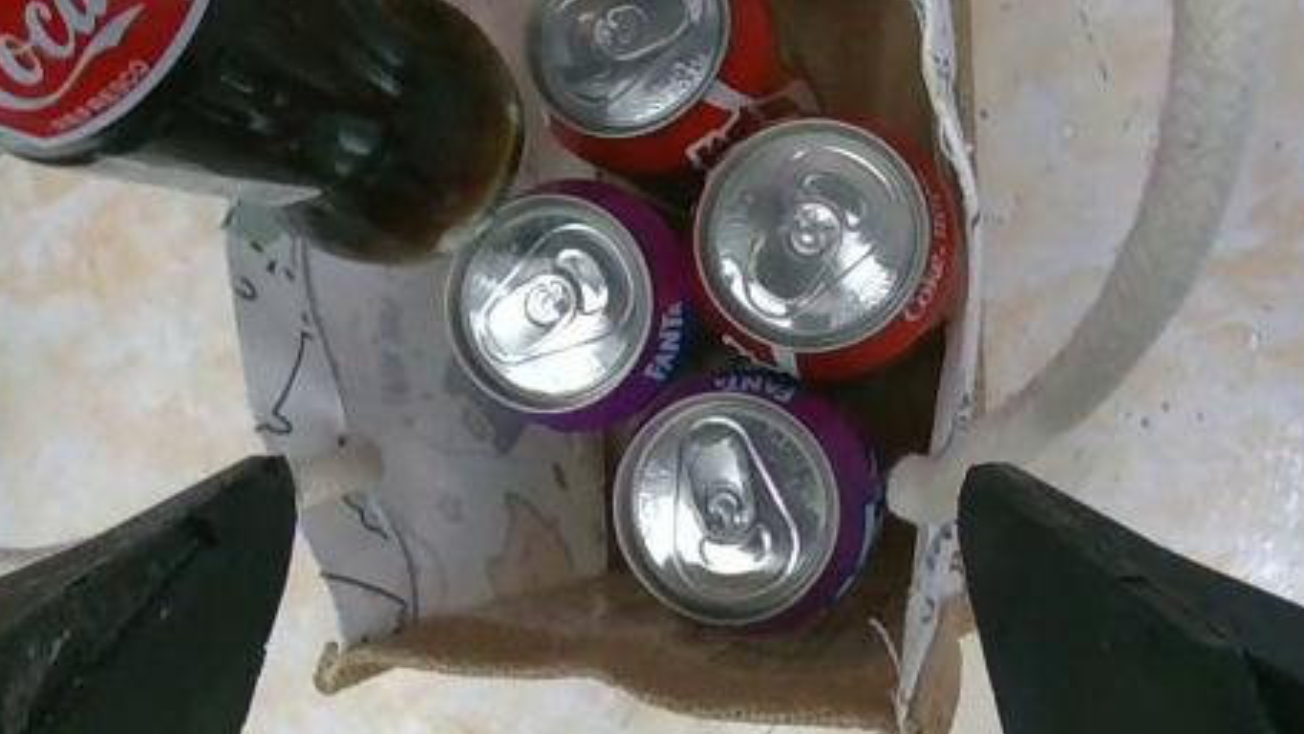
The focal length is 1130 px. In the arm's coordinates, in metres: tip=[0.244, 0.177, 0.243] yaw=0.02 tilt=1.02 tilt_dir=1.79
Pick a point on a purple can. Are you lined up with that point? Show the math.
Purple can: at (571, 313)
Going straight down, the gripper lands at: (793, 474)
Error right in the image ~ -0.053 m
Error up in the image ~ 0.038 m
Image right, in the arm's axes = (cos(yaw), sin(yaw)) = (cos(0.02), sin(0.02)) = (1.000, 0.020)
Image up, in the arm's axes = (-sin(yaw), cos(yaw)) = (-0.020, 1.000)
Move = error right * image right + error up * image up = -0.053 * (1.000, 0.020) + 0.038 * (-0.020, 1.000) = (-0.054, 0.037) m
New position = tip + move = (0.244, 0.177) + (-0.054, 0.037) = (0.190, 0.214) m
Distance to move = sqrt((-0.054)**2 + 0.037**2) = 0.065 m
Lined up (within 0.02 m)? 0.065 >= 0.02, so no
